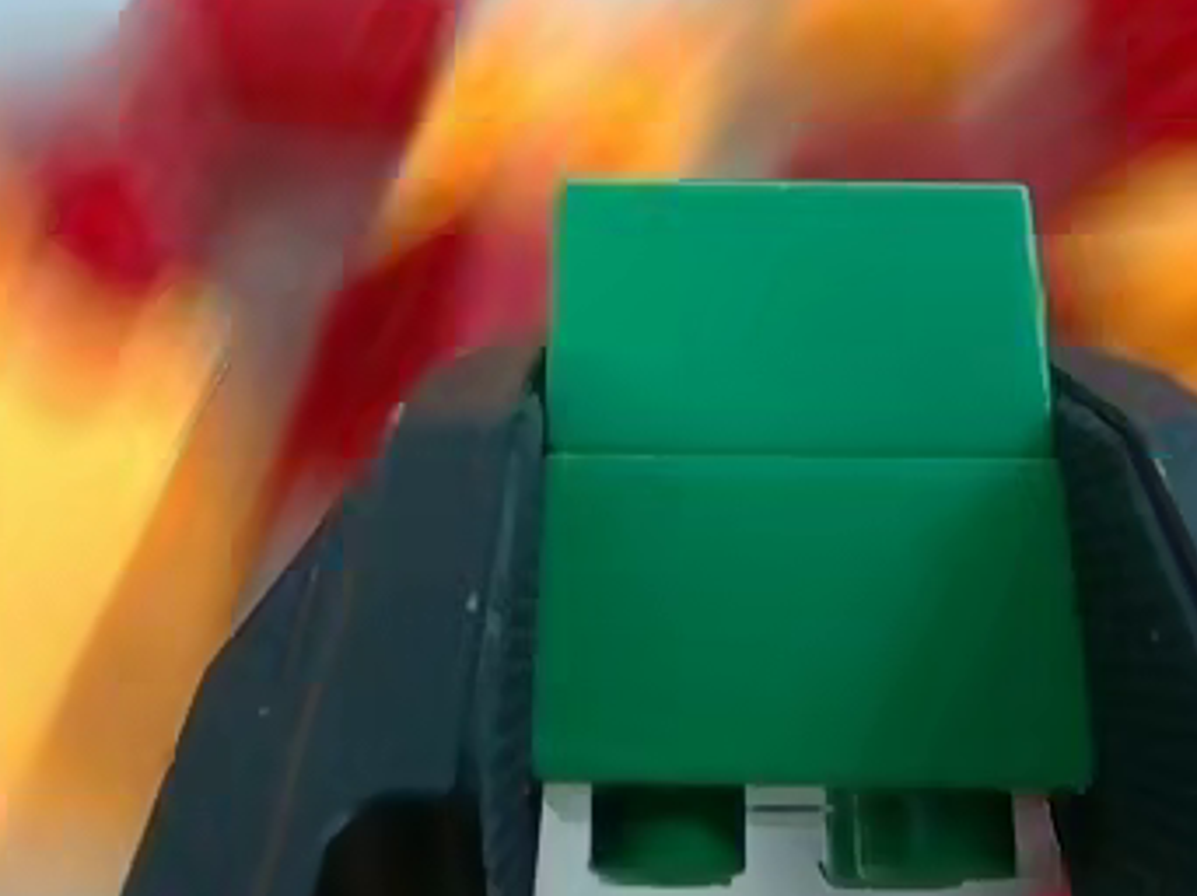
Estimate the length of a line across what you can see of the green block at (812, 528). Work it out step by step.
Actual size ≈ 3.7 cm
Edge pixels: (809, 784), (817, 186)
Size in the image = √((817 − 809)² + (784 − 186)²) = 598 px
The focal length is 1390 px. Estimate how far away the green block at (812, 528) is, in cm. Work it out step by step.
Distance from the camera = focal length × actual size / size in the image = 1390 × 3.7 / 598 = 8.6 cm
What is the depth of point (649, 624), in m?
0.08
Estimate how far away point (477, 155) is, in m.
0.16
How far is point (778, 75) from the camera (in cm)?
17.1
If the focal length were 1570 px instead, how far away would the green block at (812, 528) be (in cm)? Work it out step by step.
Distance from the camera = focal length × actual size / size in the image = 1570 × 3.7 / 598 = 9.7 cm
